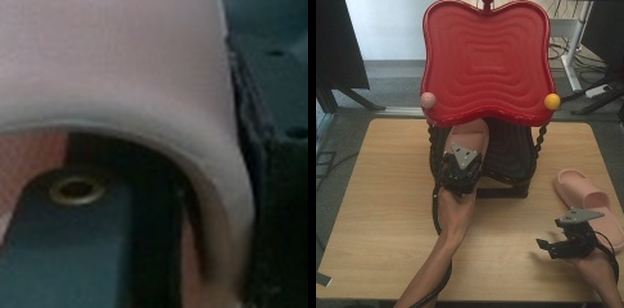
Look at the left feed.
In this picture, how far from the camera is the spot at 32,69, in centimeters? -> It's about 8 centimeters away.
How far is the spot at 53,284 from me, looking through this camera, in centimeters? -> That's 6 centimeters.
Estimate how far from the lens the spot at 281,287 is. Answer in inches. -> Depth: 4 inches.
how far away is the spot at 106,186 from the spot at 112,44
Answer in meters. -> Roughly 0.02 meters.
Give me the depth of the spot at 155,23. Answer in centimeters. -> It's 9 centimeters away.
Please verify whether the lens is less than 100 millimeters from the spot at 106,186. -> yes
